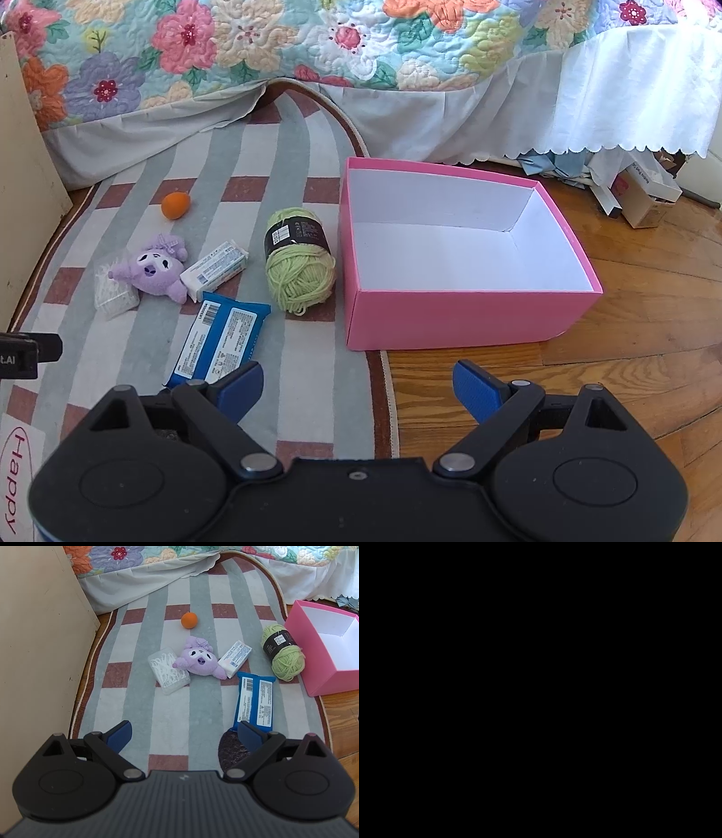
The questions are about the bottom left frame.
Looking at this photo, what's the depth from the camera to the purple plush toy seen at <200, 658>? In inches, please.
13 inches
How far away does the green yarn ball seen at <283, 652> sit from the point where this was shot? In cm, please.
29 centimetres
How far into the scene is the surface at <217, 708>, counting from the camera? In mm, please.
330 millimetres
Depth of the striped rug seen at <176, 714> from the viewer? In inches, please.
13 inches
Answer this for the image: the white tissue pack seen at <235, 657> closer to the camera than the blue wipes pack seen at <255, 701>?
no
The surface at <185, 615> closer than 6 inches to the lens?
no
